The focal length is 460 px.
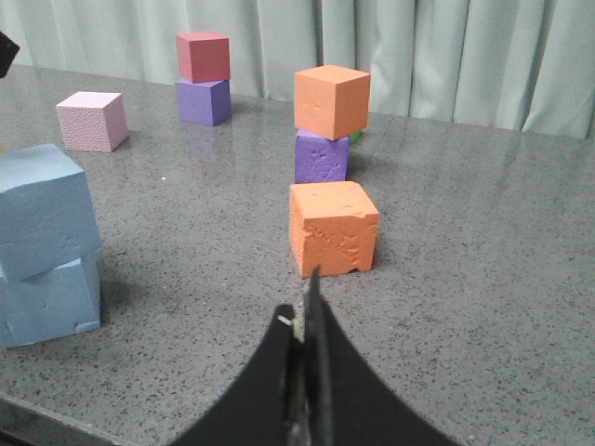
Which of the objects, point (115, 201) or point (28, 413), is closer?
point (28, 413)

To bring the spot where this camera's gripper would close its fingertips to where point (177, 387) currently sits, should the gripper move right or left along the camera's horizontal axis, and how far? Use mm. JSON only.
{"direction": "left", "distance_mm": 77}

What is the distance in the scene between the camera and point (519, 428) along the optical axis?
0.891 feet

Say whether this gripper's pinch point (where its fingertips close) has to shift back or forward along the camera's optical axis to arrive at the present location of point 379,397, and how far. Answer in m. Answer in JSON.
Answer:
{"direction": "back", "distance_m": 0.044}

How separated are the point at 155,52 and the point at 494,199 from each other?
661mm

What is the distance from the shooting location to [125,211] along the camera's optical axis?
475mm

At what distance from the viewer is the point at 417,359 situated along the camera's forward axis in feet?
1.03

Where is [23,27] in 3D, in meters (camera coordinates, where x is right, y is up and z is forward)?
(-0.550, 0.375, 0.936)

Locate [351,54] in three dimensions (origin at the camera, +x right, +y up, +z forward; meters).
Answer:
(0.093, 0.256, 0.746)

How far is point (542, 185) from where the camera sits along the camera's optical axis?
551 mm

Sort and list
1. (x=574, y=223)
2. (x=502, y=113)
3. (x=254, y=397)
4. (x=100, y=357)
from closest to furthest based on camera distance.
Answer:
(x=254, y=397)
(x=100, y=357)
(x=574, y=223)
(x=502, y=113)

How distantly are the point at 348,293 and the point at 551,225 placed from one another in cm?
24.5

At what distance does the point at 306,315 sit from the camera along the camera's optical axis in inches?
4.14

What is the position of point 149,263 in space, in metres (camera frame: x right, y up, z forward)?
(-0.127, -0.045, 0.401)

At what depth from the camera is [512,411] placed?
282mm

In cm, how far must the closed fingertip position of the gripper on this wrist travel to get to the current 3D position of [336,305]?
24.8

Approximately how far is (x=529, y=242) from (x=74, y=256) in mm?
395

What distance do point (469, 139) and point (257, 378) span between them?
0.66 m

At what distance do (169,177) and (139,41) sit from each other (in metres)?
0.45

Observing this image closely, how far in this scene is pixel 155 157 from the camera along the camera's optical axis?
0.59 meters

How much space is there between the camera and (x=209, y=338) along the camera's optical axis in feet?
1.07

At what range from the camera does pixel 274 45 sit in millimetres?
766

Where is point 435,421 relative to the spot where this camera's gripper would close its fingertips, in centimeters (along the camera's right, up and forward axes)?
(8.1, -9.3, 15.8)

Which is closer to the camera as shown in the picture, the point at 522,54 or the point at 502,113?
the point at 522,54

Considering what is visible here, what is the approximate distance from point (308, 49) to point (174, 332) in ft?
1.85

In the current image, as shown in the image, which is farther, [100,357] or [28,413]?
[100,357]

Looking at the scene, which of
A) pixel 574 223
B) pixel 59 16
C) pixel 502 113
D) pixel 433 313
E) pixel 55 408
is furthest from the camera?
pixel 59 16
